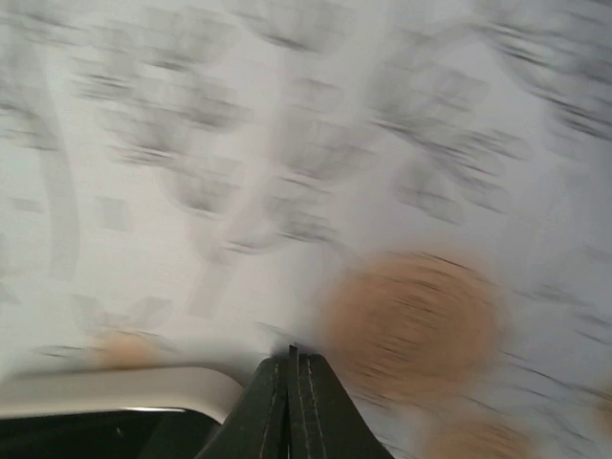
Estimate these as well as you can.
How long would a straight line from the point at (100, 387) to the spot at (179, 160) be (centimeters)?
5.8 centimetres
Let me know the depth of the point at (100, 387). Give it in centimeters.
9.4 centimetres
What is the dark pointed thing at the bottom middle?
It looks like the tip of the gripper.
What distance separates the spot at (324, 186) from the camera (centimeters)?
8.0 centimetres
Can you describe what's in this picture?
It's a blurry close-up of a pale surface with a grey and orange-brown floral pattern, with a dark gripper tip at the bottom and a black object with a whitish rounded rim in the lower left.
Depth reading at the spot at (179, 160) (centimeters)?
8.0 centimetres
